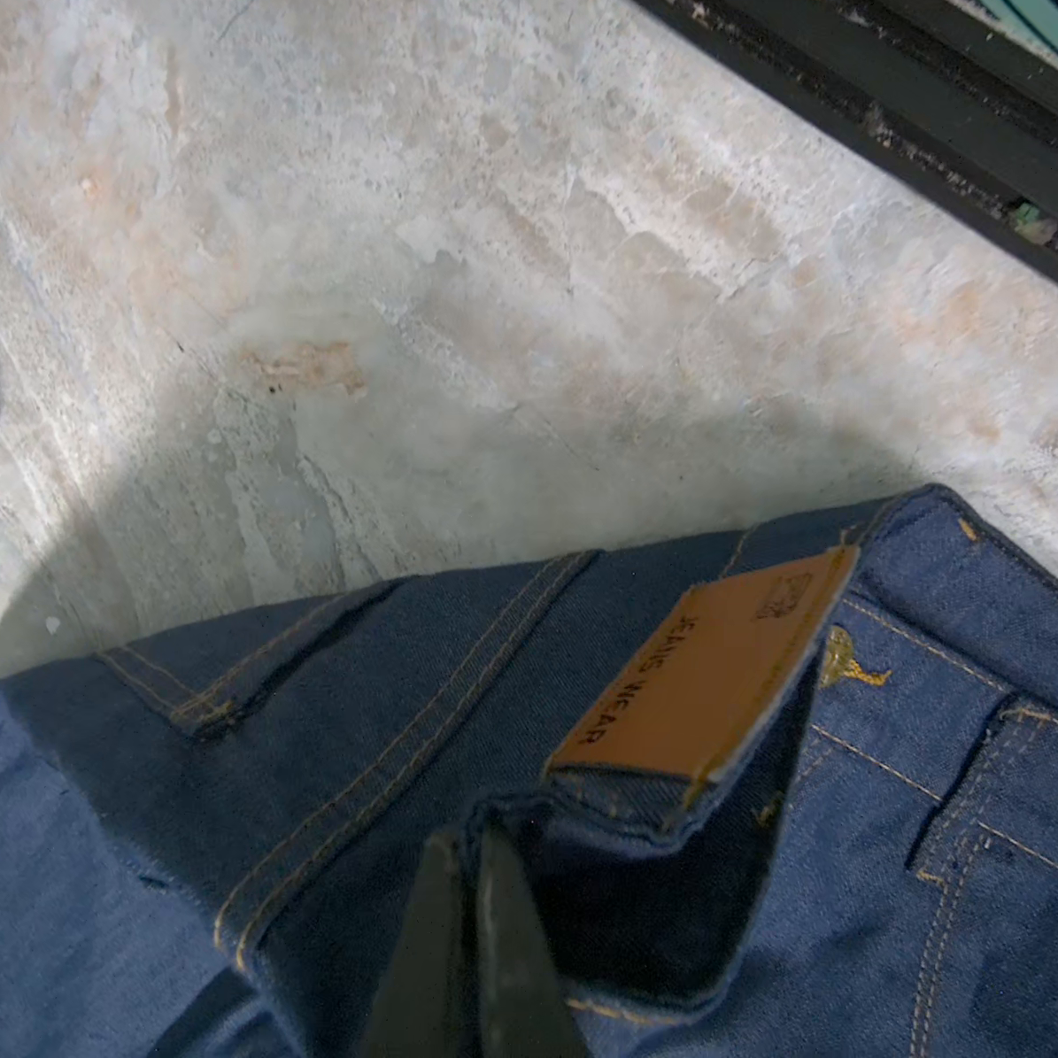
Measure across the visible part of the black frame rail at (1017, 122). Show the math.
Real span ≈ 5.0 cm
Edge pixels: (958, 216), (1053, 67)
Apparent span = √((1053 − 958)² + (216 − 67)²) = 177 px
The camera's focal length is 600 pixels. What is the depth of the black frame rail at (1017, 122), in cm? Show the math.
Depth = focal length × real span / apparent span = 600 × 5.0 / 177 = 16.9 cm
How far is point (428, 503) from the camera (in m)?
0.22
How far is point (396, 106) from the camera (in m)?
0.21
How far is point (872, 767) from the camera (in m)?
0.19
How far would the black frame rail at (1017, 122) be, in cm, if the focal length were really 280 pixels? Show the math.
Depth = focal length × real span / apparent span = 280 × 5.0 / 177 = 7.9 cm
